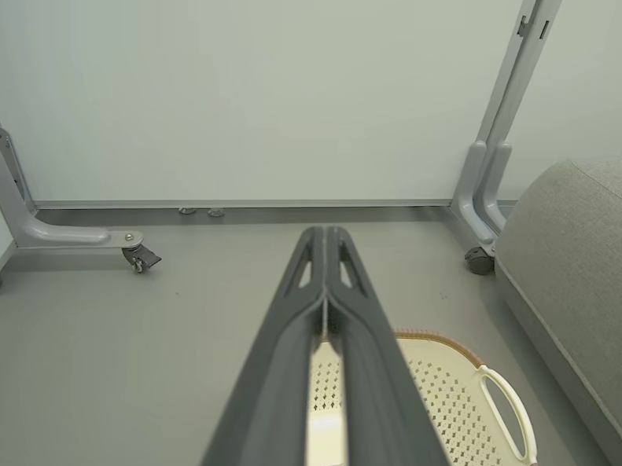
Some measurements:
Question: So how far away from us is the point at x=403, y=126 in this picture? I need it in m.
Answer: around 0.806 meters

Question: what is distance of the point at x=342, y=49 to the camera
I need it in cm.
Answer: around 69.3 centimeters

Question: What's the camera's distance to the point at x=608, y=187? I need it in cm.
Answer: around 52.4 centimeters

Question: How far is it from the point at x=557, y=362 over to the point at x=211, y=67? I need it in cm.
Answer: around 73.7 centimeters

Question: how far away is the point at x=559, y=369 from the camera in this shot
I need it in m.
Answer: around 0.571 meters

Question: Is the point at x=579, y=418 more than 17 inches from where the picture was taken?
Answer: yes

